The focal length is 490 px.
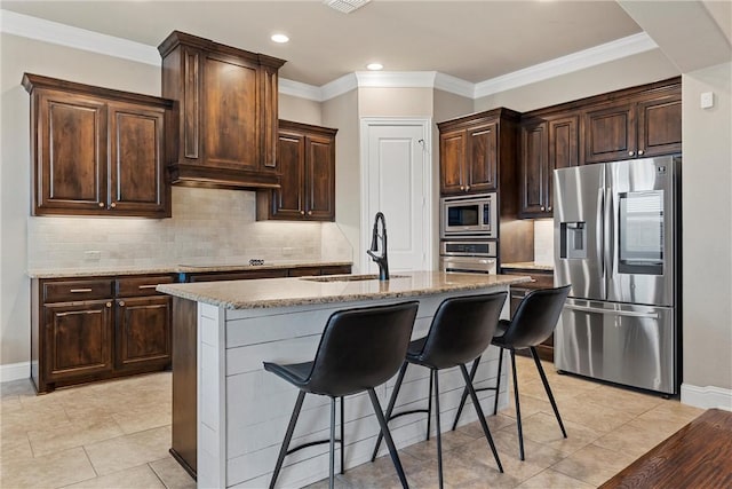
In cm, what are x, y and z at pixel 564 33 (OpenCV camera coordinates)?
(173, -183, 429)

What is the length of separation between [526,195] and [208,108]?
10.4ft

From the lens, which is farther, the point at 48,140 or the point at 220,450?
the point at 48,140

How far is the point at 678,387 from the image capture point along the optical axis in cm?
355

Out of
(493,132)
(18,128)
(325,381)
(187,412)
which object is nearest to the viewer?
(325,381)

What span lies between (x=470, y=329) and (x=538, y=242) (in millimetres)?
3278

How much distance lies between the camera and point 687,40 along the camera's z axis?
2.95 m

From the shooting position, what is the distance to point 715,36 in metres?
2.88

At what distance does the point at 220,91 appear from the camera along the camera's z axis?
4.50m

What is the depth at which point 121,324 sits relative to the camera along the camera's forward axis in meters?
3.97

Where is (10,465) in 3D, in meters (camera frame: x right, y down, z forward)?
(-1.80, 1.12, 2.50)

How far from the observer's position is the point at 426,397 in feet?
9.62

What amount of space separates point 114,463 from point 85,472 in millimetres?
139

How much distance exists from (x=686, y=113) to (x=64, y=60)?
4928mm

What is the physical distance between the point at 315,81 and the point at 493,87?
2.02 metres

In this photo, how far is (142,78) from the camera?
4578 mm

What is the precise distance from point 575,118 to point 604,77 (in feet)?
1.74

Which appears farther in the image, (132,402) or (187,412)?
(132,402)

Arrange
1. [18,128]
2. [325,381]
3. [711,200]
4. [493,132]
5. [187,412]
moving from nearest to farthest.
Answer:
[325,381], [187,412], [711,200], [18,128], [493,132]

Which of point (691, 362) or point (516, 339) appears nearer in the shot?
point (516, 339)

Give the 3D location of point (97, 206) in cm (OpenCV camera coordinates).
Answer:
(-220, -31, 404)

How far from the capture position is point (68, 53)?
421cm

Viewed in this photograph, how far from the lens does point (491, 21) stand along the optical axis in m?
4.04
